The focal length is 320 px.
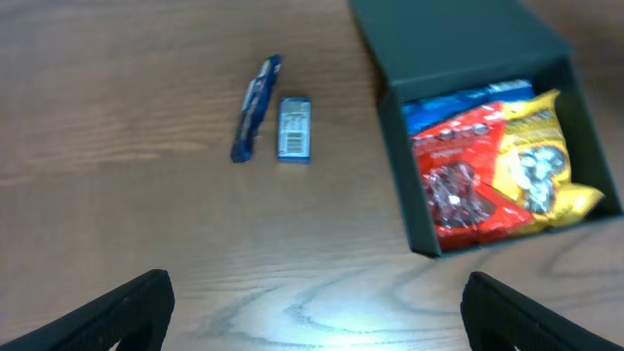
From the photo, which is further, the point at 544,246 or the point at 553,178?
the point at 544,246

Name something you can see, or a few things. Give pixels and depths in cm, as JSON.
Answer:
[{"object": "dark blue snack bar", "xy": [255, 107], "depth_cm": 38.1}, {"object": "shorter blue bar", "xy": [293, 127], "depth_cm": 38.0}]

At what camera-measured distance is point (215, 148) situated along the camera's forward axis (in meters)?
0.400

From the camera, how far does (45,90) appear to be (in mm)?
412

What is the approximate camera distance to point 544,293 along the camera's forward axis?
0.376 m

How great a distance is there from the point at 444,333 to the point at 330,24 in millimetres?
415

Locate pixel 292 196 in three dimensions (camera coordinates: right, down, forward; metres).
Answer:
(-0.027, 0.025, 0.392)

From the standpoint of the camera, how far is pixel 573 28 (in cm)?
42.6

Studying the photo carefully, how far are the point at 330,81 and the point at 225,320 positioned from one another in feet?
1.055

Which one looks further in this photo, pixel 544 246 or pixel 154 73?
pixel 154 73

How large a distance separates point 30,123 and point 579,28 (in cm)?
73.9

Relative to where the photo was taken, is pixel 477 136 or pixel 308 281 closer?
pixel 477 136

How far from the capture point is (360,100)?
16.15 inches

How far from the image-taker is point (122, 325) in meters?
0.073

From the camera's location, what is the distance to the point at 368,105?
16.10 inches

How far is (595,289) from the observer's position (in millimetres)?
377

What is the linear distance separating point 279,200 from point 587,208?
1.084 feet

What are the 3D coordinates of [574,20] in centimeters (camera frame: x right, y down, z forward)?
(35.6, -21.1, 42.8)
